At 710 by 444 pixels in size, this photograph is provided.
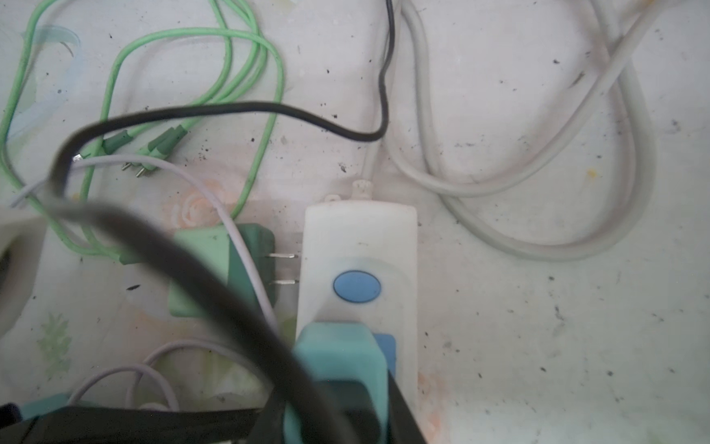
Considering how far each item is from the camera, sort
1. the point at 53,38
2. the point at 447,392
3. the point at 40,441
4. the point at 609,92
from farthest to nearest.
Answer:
the point at 53,38
the point at 609,92
the point at 447,392
the point at 40,441

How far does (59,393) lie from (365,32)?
266 mm

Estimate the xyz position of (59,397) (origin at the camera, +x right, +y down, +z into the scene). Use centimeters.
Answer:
(-16.6, 9.2, 13.9)

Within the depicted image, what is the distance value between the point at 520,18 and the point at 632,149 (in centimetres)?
8.9

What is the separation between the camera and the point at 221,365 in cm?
13.9

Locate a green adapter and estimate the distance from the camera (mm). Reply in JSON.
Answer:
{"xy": [210, 250], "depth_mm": 124}

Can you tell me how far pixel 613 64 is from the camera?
15.4 centimetres

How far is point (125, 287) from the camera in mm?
149

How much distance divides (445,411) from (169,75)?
0.805 ft

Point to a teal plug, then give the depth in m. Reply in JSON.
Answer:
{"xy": [340, 363], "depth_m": 0.070}

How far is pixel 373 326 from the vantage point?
0.114 meters

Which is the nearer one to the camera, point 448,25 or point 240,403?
point 240,403

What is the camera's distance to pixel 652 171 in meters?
0.147

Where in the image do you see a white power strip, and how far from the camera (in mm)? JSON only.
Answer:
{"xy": [358, 240], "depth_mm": 120}

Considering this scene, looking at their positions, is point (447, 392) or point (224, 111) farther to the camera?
point (224, 111)

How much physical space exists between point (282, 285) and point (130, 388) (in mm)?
98

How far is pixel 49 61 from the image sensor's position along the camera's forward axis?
0.184m

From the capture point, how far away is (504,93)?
16.0 centimetres

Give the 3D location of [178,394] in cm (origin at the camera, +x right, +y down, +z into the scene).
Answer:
(-9.4, 8.6, 13.7)

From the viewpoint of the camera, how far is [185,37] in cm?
18.1
